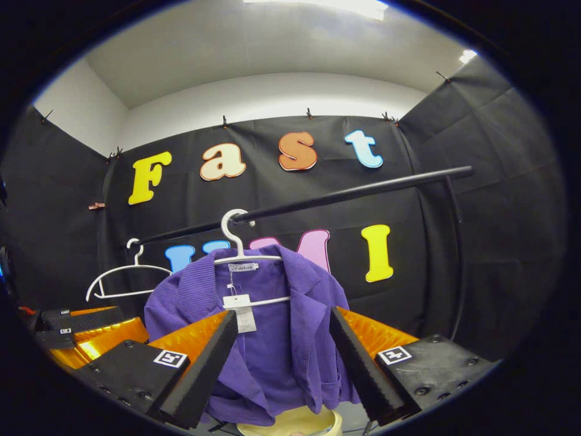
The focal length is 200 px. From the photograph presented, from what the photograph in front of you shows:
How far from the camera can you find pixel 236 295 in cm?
28.8

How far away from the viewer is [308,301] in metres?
0.251

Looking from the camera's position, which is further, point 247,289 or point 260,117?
point 260,117

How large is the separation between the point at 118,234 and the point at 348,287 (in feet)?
3.778

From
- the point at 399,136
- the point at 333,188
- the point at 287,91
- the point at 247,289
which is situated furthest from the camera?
the point at 287,91

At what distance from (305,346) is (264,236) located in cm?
58.9

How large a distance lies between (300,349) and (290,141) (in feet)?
3.108

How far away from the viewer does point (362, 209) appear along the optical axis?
861 mm

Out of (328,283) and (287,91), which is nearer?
(328,283)

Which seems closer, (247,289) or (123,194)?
(247,289)

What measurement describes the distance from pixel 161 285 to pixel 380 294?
0.866m

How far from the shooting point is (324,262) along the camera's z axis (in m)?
0.787

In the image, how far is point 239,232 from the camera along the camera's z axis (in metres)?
0.772

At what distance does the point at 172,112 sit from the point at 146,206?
1.293m

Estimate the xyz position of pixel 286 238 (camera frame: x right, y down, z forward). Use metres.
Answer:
(-0.016, 0.095, 0.791)

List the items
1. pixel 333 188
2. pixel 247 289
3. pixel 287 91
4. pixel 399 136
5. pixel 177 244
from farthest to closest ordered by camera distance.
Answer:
pixel 287 91 → pixel 399 136 → pixel 333 188 → pixel 177 244 → pixel 247 289

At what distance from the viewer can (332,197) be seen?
258 millimetres

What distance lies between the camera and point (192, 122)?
1.319 meters

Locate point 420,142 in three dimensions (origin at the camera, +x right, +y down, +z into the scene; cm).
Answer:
(81.5, -53.7, 91.6)

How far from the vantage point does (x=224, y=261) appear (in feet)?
0.923

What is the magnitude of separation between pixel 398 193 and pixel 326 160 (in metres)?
0.432

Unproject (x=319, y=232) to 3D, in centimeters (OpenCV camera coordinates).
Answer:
(12.6, 6.8, 81.7)

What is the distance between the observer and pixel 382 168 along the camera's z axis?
92.9 cm
